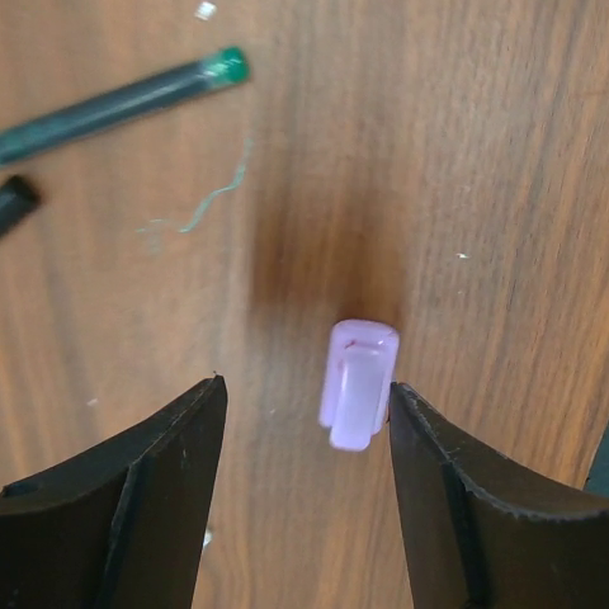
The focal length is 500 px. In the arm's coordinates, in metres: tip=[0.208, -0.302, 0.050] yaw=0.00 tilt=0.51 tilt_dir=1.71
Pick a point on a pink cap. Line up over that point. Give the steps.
Pink cap: pixel (363, 352)
Spot straight below the gripper: (316, 343)
Gap right in the picture ≈ 0.017 m
Gap up in the picture ≈ 0.003 m
Picture right, in the arm's axes = (cos(yaw), sin(yaw)) = (cos(0.00), sin(0.00)) = (1.000, 0.000)
Picture up, in the arm's axes = (-sin(yaw), cos(yaw)) = (0.000, 1.000)
Move = gap right × picture right + gap up × picture up = 0.017 × (1.000, 0.000) + 0.003 × (0.000, 1.000) = (0.017, 0.003) m
Goal = tip + move = (0.208, -0.302) + (0.017, 0.003) = (0.225, -0.299) m
Length of the move = √(0.017² + 0.003²) = 0.017 m
Lined up already (within 0.02 m)? 0.017 < 0.02, so yes
